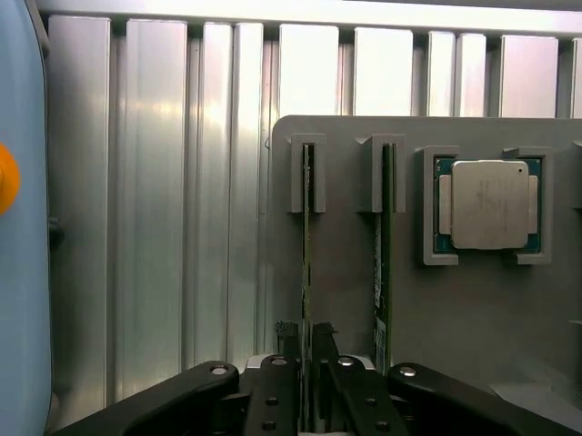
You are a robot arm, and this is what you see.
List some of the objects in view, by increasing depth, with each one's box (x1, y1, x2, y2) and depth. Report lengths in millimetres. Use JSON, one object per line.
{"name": "blue plastic object", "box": [0, 0, 51, 436], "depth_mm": 152}
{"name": "gray plastic tray", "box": [268, 116, 582, 388], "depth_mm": 187}

